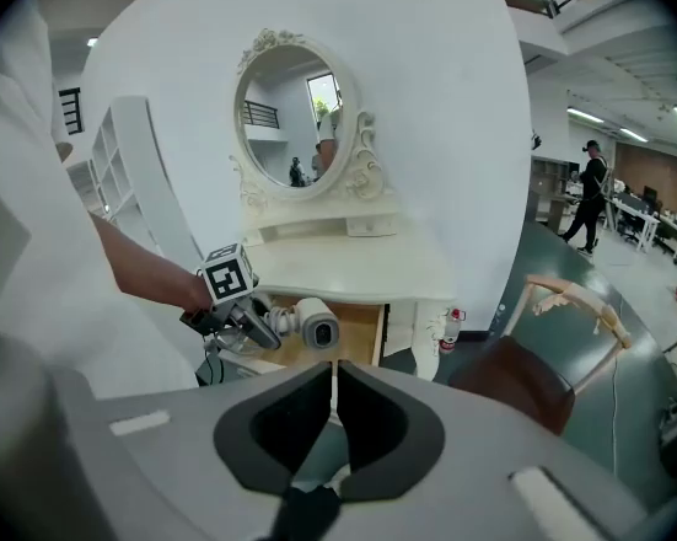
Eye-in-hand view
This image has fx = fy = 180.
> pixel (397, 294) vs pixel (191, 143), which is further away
pixel (191, 143)
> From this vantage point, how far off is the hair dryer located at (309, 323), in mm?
292
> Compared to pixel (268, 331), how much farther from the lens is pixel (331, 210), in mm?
380
